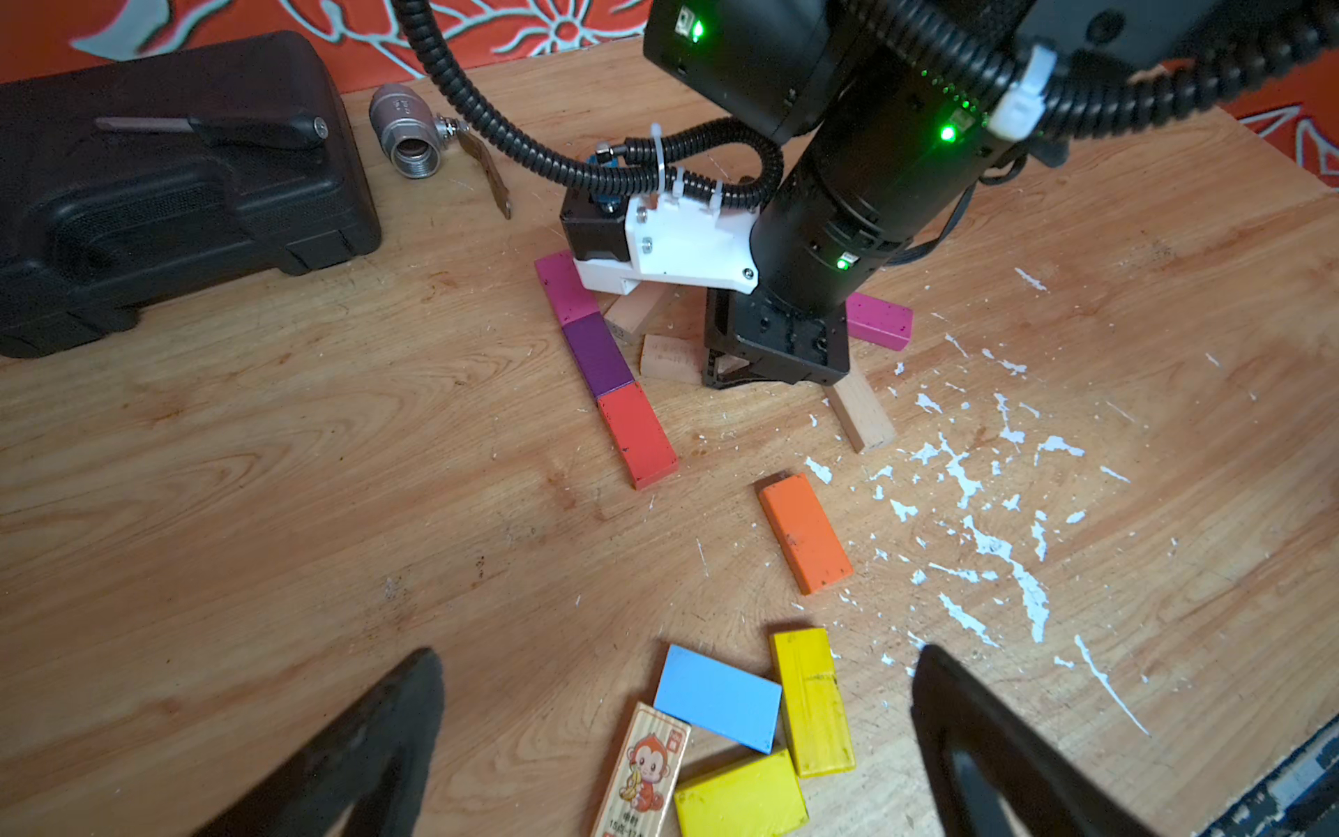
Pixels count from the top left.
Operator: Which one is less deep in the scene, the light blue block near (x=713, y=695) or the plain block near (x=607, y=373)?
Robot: The light blue block, by the look of it.
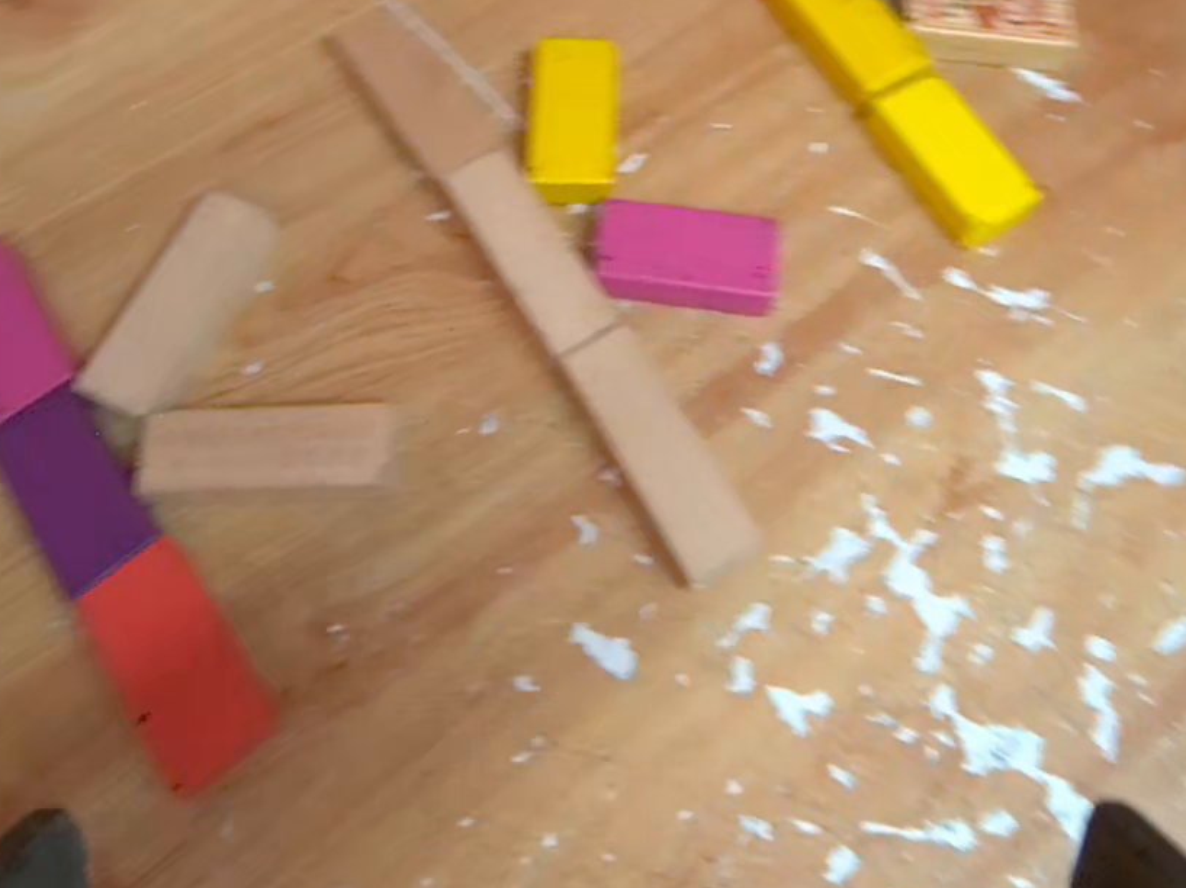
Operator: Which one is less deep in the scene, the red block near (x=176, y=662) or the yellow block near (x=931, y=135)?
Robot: The red block, by the look of it.
